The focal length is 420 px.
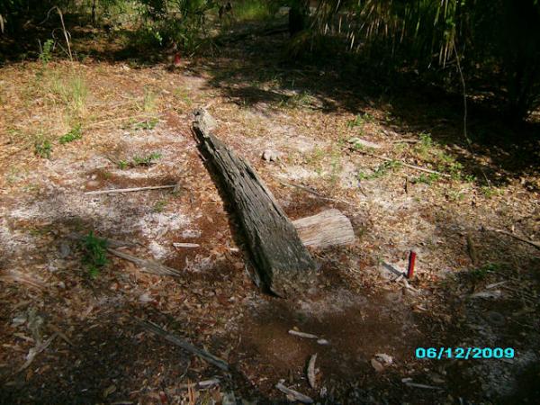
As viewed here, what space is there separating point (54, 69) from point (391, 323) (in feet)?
19.6

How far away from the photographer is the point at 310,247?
11.3ft

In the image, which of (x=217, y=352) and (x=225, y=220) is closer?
(x=217, y=352)

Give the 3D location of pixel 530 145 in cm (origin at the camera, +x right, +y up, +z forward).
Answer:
(326, 72, 525)

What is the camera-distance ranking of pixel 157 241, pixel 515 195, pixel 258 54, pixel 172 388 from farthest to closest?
1. pixel 258 54
2. pixel 515 195
3. pixel 157 241
4. pixel 172 388

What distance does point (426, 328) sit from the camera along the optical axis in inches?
112

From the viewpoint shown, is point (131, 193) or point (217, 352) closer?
point (217, 352)

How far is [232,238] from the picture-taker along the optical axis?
346 centimetres

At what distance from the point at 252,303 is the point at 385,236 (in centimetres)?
145

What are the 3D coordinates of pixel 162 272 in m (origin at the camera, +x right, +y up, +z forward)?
(-0.78, -0.51, 3.06)

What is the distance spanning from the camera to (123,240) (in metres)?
3.31

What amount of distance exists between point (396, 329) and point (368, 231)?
43.0 inches

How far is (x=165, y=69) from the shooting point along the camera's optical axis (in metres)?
6.86

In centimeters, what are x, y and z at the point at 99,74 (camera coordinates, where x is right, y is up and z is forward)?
(-259, 195, 636)

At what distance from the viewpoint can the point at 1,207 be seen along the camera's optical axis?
351 cm

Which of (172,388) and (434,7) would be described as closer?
(172,388)

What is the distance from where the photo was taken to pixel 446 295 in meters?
3.12

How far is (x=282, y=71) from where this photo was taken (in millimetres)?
7176

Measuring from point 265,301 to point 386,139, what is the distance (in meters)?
3.20

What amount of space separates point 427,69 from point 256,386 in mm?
5575

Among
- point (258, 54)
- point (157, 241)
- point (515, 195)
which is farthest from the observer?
point (258, 54)

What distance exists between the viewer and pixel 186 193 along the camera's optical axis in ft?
13.0

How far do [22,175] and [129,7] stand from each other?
6.01m
